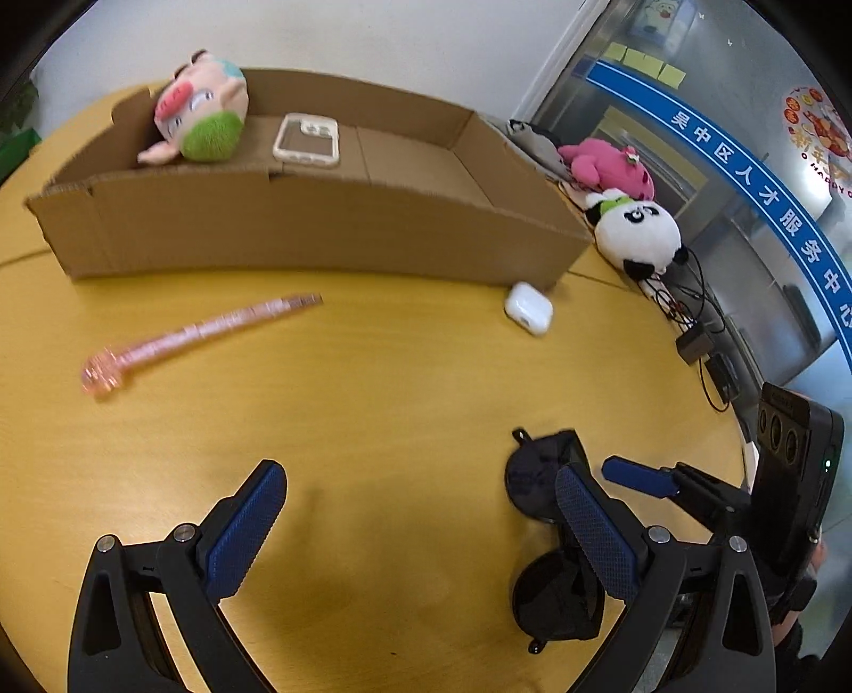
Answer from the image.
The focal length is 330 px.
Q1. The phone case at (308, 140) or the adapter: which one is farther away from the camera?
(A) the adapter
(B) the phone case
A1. (A)

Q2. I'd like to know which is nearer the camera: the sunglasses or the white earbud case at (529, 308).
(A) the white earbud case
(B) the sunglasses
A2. (B)

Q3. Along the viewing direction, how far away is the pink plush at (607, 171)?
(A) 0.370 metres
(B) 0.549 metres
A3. (B)

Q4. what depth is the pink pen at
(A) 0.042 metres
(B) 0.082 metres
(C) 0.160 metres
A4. (C)

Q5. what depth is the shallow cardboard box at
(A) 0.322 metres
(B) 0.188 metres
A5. (B)

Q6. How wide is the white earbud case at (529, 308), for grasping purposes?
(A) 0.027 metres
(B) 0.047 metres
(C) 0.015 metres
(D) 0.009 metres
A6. (B)

